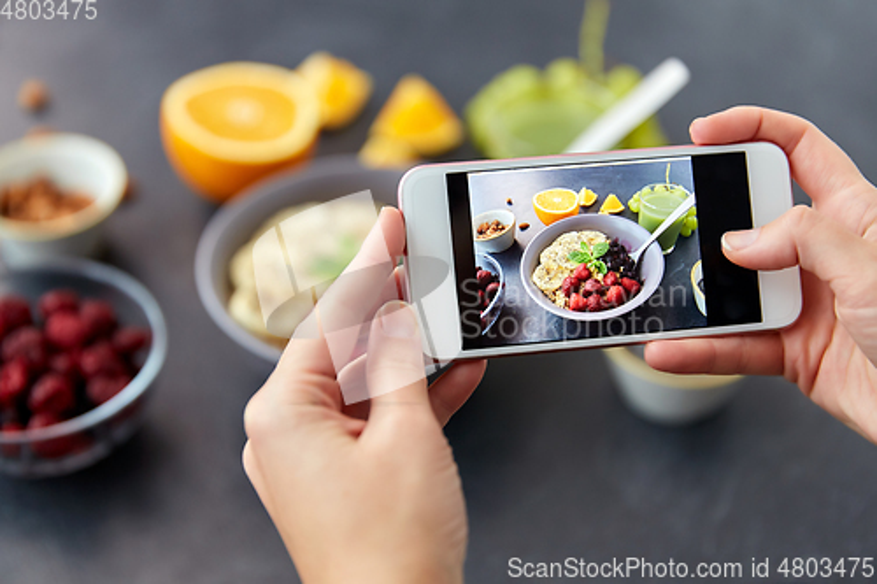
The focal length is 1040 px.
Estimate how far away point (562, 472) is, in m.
0.47
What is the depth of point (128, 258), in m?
0.53
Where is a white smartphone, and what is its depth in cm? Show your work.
Pixel: (591, 251)
Edges: (406, 262), (788, 209)
Size in the image = √((788 − 406)² + (262 − 209)²) = 386 px
Actual size ≈ 14.4 cm
Distance from the camera = focal length × actual size / size in the image = 1040 × 14.4 / 386 = 38.8 cm
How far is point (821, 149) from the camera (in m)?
0.41
